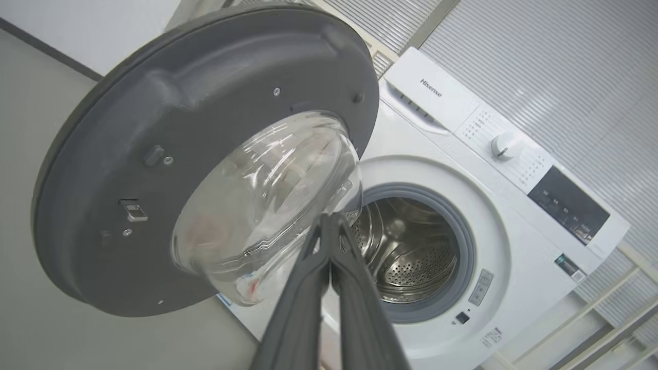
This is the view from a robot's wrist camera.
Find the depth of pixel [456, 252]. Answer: 22.7 inches.
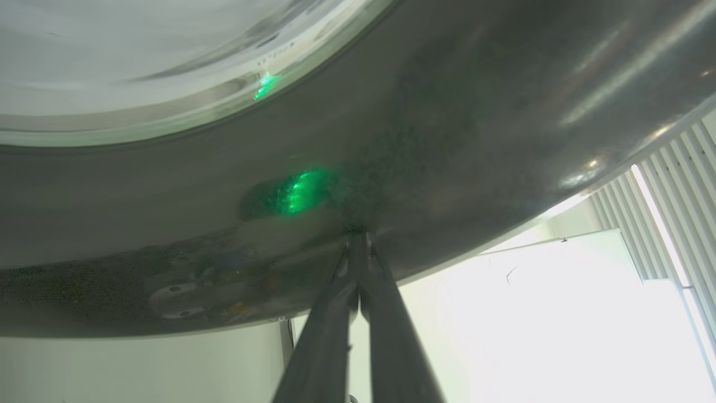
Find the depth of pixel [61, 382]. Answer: 18.5 inches.
